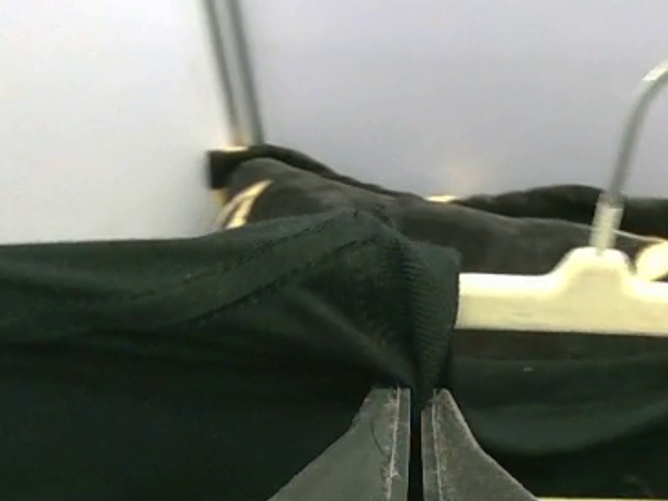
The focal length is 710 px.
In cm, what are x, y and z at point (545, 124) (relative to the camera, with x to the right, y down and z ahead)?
(18.4, -11.0, 61.0)

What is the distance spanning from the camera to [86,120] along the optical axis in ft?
2.059

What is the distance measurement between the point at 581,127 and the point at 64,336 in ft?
1.769

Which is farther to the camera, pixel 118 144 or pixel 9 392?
pixel 118 144

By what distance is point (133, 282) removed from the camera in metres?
0.135

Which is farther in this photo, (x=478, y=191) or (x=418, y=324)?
(x=478, y=191)

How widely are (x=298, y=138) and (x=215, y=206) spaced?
0.367ft

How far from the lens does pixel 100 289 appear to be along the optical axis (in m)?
0.134

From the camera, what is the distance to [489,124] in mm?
639

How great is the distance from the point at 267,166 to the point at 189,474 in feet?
1.913

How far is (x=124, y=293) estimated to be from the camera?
13.4 cm

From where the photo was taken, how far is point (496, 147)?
0.645m

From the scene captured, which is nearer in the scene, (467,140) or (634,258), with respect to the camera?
(634,258)

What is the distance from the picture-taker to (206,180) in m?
0.754

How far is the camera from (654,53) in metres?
0.539

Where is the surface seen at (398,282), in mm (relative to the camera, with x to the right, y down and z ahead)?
(12, 6, 132)

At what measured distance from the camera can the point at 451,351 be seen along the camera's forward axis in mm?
138

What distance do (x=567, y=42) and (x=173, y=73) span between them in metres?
0.359

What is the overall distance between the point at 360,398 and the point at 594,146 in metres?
0.518

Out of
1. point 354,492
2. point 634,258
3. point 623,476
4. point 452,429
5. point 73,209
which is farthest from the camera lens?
point 73,209

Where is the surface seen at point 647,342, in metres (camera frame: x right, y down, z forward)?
(0.072, 0.021, 0.156)

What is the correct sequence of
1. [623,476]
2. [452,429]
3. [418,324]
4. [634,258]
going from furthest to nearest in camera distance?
[634,258]
[623,476]
[418,324]
[452,429]
